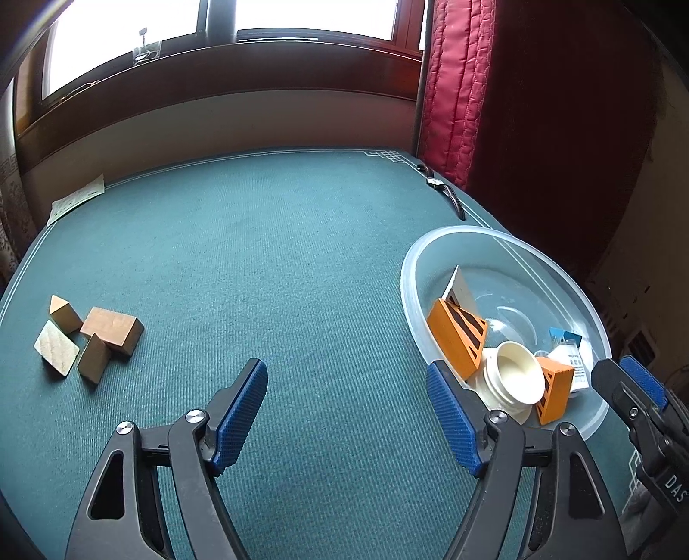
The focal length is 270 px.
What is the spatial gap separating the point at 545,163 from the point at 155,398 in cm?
72.4

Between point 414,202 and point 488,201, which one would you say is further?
point 488,201

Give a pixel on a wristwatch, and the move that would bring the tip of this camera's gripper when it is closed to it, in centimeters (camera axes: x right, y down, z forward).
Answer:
(445, 193), offset (16.4, -19.5, 25.7)

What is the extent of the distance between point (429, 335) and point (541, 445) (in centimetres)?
9.5

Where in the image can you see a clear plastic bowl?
(413, 275)

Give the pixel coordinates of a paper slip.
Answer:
[77, 201]

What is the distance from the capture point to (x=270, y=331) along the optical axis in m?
0.182

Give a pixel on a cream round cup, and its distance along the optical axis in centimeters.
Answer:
(513, 380), 15.4 centimeters

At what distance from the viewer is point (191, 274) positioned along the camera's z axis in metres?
0.209

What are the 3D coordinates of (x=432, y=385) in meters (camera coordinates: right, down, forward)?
(0.040, 0.042, 0.109)

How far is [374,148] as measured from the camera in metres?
0.516

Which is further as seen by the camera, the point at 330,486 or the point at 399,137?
the point at 399,137

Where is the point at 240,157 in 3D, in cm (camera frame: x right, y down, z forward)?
(-19.0, -24.7, 41.4)

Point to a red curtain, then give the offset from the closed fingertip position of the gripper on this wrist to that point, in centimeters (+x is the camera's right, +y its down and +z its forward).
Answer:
(456, 86), offset (20.1, -40.4, 20.8)

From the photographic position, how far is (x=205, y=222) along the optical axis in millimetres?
264

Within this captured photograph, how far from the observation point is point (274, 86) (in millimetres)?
401

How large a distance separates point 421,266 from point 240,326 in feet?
0.494

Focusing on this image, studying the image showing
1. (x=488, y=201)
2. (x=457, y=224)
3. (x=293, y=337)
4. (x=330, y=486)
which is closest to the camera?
(x=330, y=486)

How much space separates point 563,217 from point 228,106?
0.909 m

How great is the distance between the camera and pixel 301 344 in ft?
0.583

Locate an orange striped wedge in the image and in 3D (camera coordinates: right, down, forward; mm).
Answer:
(456,335), at (73, 29, 161)

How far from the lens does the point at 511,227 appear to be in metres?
0.505

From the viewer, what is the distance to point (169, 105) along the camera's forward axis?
0.342m
